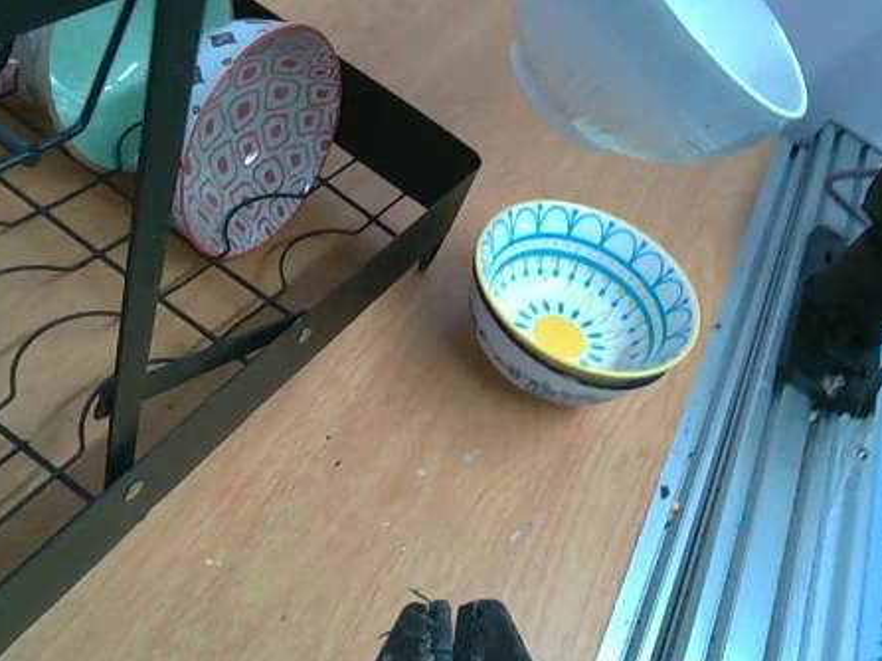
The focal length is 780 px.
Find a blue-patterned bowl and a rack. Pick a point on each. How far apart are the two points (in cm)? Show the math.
Blue-patterned bowl: pixel (582, 287), depth ≈ 44.7 cm
Rack: pixel (38, 359), depth ≈ 33.7 cm
Difference across the image ≈ 26.1 cm
Depth difference = 44.7 − 33.7 = 11.0 cm
Distance = √(difference across the image² + depth difference²) = √(26.1² + 11.0²) = 28.3 cm
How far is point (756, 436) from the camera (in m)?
0.475
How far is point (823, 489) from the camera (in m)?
0.464
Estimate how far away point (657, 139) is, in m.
0.251
